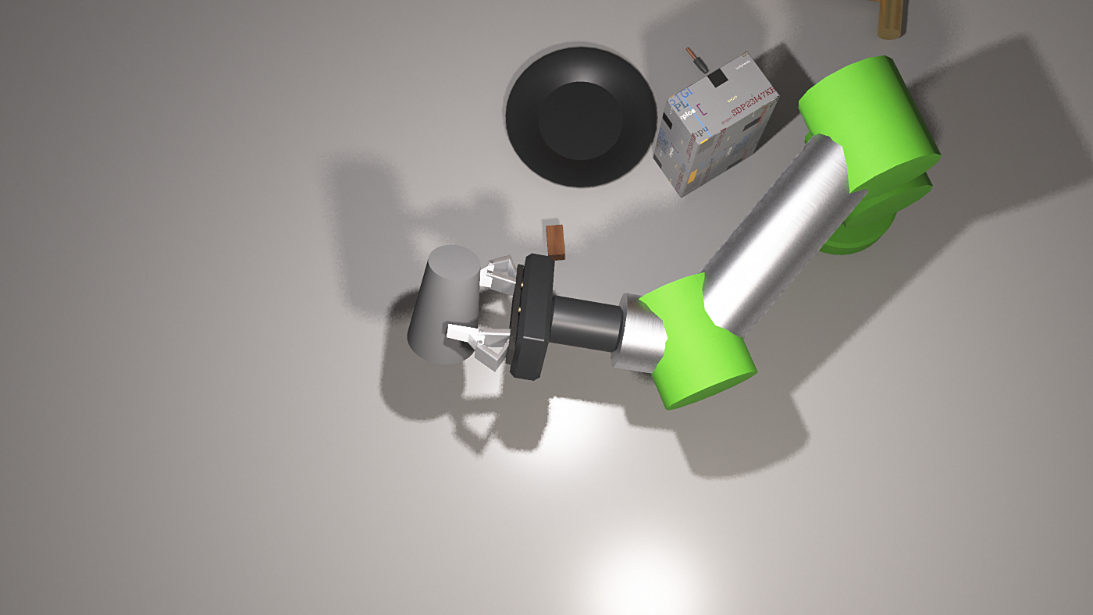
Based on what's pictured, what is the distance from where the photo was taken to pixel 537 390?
121.9 cm

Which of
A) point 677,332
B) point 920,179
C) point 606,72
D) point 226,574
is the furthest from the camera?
point 606,72

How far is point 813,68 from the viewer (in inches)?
51.40

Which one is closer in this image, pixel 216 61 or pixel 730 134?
pixel 730 134

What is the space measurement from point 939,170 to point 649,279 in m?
0.36

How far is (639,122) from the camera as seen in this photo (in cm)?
127.9

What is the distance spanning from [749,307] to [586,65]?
0.42m

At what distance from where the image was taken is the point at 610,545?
1.18 metres

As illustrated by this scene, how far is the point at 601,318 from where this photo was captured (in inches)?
40.34

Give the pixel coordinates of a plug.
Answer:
[698, 62]

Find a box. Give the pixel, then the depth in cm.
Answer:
(713,124), 111.4 cm

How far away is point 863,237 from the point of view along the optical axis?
1.22m

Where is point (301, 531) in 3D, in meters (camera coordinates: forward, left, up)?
(1.186, 0.263, -0.241)

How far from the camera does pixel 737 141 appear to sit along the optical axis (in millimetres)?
1187

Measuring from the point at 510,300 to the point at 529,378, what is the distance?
0.792 feet

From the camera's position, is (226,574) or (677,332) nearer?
(677,332)

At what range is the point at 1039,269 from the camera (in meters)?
1.25

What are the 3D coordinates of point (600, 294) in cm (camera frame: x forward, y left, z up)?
(124.4, -6.1, 1.5)

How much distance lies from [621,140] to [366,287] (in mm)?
338
